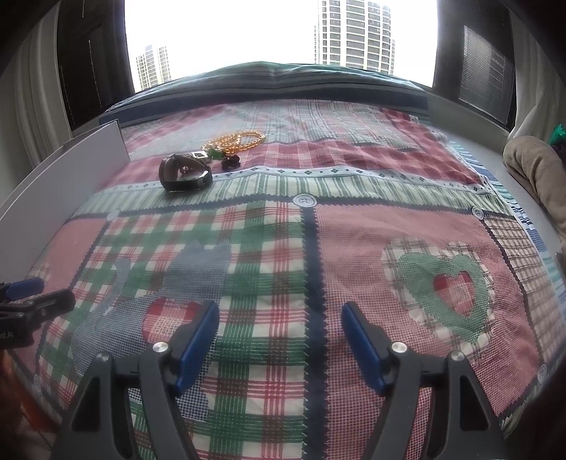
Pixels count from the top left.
camera to the spot at (334, 186) distance pls
Answer in meters.
0.229 metres.

camera to the spot at (421, 252) distance pls
Answer in meters.
0.160 metres.

camera to the spot at (431, 304) distance pls
Answer in meters.
0.128 metres.

camera to the spot at (370, 199) distance pls
Answer in meters.
0.212 metres.

camera to the spot at (394, 107) distance pls
Answer in meters.
0.517 metres.

camera to the spot at (181, 372) distance pls
Answer in meters.
0.062 metres.

In this picture, how far from the camera is the spot at (453, 219)? Answer in meters.
0.194 metres.

